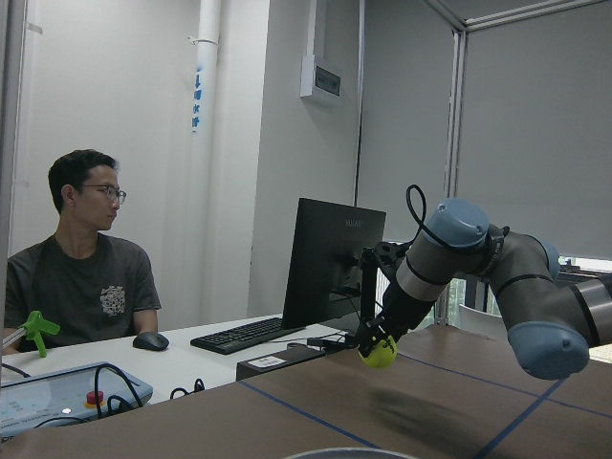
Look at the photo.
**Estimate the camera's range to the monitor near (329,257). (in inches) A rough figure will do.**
The depth is 46 in.

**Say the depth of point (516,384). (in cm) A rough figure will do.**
About 88 cm.

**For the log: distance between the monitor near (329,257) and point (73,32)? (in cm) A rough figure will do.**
Roughly 186 cm.

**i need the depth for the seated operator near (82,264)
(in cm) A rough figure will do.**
Maybe 138 cm.

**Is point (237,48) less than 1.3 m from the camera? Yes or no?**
no

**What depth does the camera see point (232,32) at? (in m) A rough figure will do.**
Estimated at 2.53 m.

